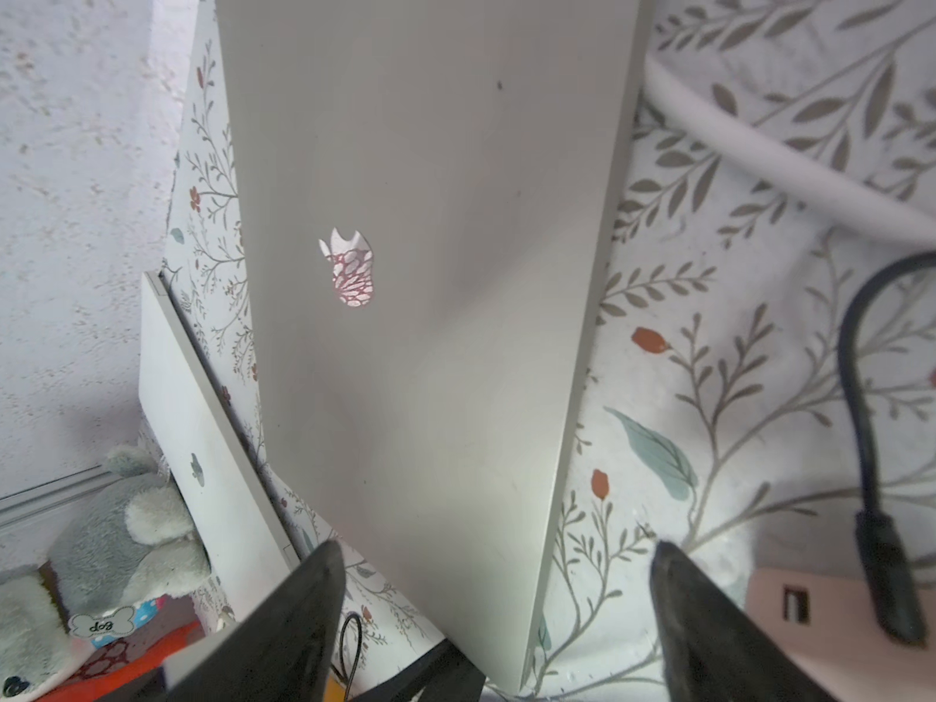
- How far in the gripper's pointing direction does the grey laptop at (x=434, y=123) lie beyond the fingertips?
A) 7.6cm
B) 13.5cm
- A
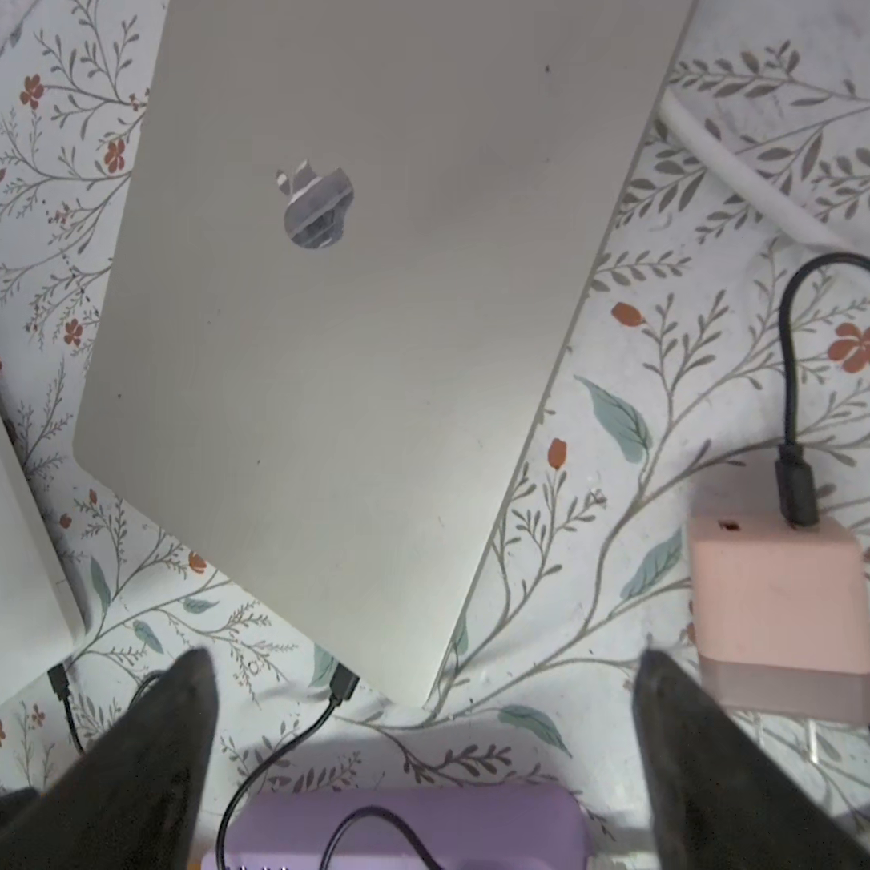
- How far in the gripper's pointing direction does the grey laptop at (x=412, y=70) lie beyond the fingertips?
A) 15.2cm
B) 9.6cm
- A
